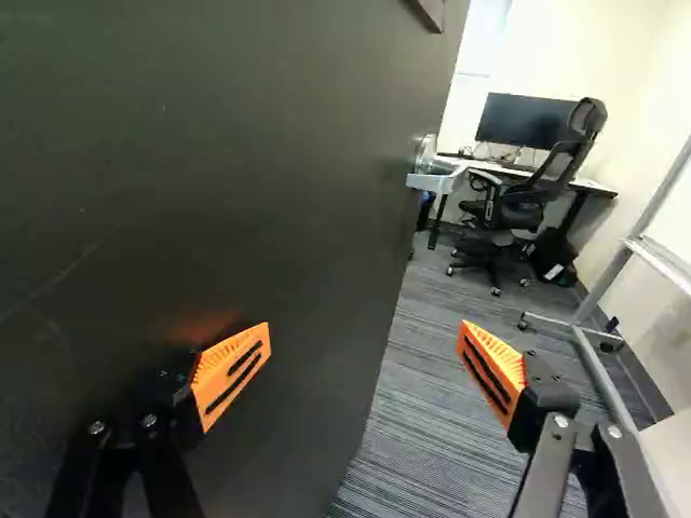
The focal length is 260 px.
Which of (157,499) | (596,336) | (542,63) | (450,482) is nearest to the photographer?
(157,499)

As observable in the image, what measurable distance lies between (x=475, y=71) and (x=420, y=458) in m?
2.819

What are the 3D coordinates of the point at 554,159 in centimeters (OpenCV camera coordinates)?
(115.6, -64.9, 147.0)

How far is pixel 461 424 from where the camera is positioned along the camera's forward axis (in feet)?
3.492

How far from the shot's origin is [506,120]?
2108mm

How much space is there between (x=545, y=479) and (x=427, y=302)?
1726 mm

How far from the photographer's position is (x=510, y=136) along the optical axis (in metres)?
2.158

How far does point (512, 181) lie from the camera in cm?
209.5

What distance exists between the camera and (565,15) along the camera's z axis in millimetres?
1860

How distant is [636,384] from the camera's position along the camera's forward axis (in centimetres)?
128.4

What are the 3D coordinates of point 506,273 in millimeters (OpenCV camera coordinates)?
(1304, 20, 2197)

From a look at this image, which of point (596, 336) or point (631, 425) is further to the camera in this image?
point (596, 336)

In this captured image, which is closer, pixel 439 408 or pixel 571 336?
pixel 439 408

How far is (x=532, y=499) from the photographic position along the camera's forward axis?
7.7 centimetres

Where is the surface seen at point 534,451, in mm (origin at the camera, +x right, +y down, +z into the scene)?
(65, 65, 91)

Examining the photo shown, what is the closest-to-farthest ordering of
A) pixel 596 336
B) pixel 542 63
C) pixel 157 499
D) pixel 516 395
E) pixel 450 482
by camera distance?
pixel 157 499
pixel 516 395
pixel 450 482
pixel 596 336
pixel 542 63

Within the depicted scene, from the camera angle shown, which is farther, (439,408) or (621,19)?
(621,19)

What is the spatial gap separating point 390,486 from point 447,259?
71.30 inches

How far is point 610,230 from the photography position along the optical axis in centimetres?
181.6

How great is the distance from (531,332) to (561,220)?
143.9 cm

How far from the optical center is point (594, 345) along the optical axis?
1532mm

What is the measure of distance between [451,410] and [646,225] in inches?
49.18

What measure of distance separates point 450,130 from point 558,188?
1.232 metres
